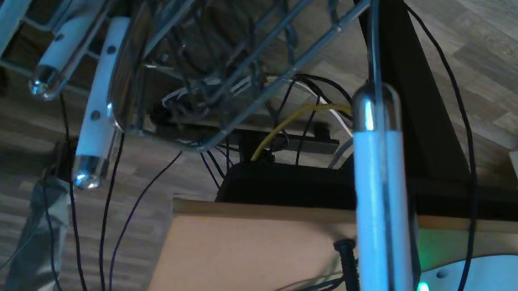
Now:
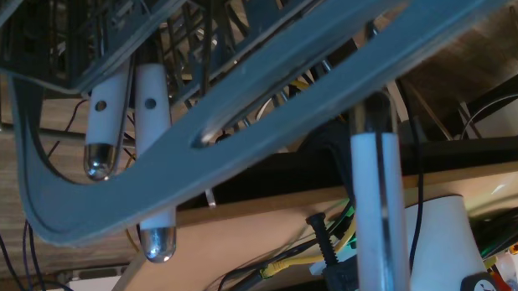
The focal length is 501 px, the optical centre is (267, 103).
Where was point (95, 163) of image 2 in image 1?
[37, 82]
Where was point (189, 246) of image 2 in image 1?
[202, 244]
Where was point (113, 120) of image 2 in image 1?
[65, 50]
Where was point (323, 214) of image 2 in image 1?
[352, 241]
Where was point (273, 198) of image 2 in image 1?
[290, 208]
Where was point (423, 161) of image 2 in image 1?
[480, 205]
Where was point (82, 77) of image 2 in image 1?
[52, 15]
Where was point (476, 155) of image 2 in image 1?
out of view
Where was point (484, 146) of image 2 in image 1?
out of view
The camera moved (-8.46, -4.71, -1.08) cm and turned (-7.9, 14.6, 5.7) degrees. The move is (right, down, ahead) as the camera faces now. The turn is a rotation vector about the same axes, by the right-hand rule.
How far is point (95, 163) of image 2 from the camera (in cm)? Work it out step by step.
Match in image 1: (37, 82)
Lens distortion: small
Corrected for the turn = (37, 82) rotated by (7.9, -14.6, -5.7) degrees = (-152, 36)
Parallax in x = -152 − 95 = -247 px
Pixels from centre = -152 − 267 = -419 px
Depth = (focal length × move right − pixels from centre × move ahead) / parallax = (501 × (-8.46) − (-419) × (-1.08)) / (-247) = (-4238.46 − 452.52) / (-247) = -4690.98 / (-247) = 19.0 cm
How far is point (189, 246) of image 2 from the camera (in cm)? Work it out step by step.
Match in image 1: (202, 244)
Lens distortion: small
Corrected for the turn = (202, 244) rotated by (7.9, -14.6, -5.7) degrees = (81, 191)
Parallax in x = 81 − 189 = -108 px
Pixels from centre = 81 − 267 = -186 px
Depth = (focal length × move right − pixels from centre × move ahead) / parallax = (501 × (-8.46) − (-186) × (-1.08)) / (-108) = (-4238.46 − 200.88) / (-108) = -4439.34 / (-108) = 41.1 cm
